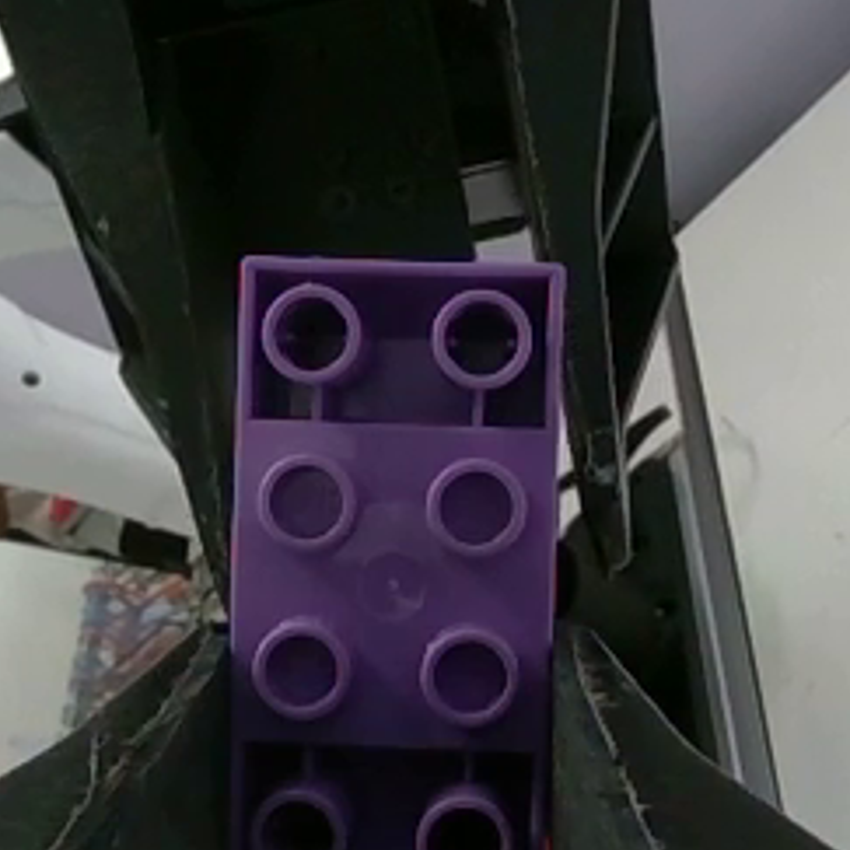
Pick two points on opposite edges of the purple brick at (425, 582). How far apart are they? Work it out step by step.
Real size: about 3.1 cm
Opposite edges: (235, 576), (549, 587)
Size in pixels = sqrt((549 - 235)^2 + (587 - 576)^2) = 314 px
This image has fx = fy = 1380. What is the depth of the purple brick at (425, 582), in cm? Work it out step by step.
Depth = focal length * real size / size in pixels = 1380 * 3.1 / 314 = 13.6 cm
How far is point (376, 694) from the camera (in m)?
0.134
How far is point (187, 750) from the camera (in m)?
0.114
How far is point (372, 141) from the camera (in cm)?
20.9
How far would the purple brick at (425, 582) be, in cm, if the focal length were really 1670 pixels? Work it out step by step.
Depth = focal length * real size / size in pixels = 1670 * 3.1 / 314 = 16.5 cm
